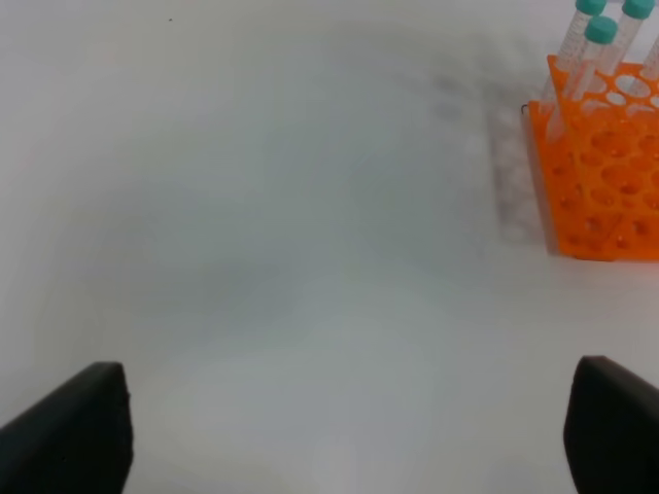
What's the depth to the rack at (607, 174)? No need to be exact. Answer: In camera coordinates, the rack at (607, 174) has a depth of 44cm.
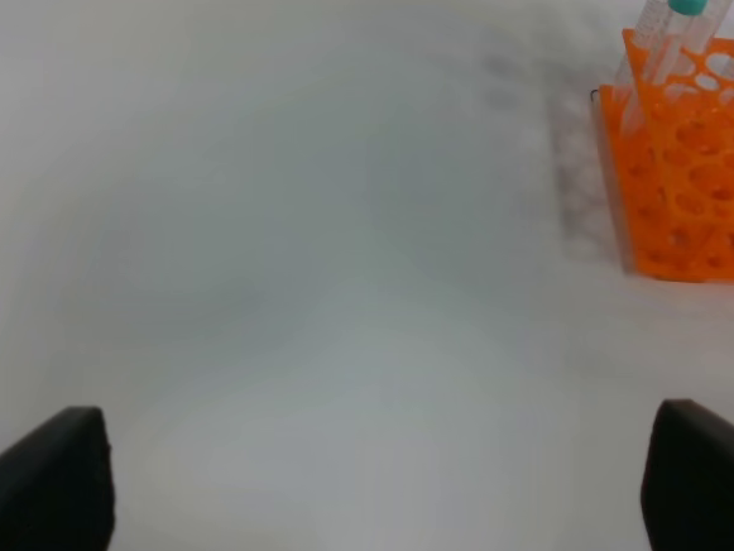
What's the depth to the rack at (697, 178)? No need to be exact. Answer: In camera coordinates, the rack at (697, 178) has a depth of 44cm.
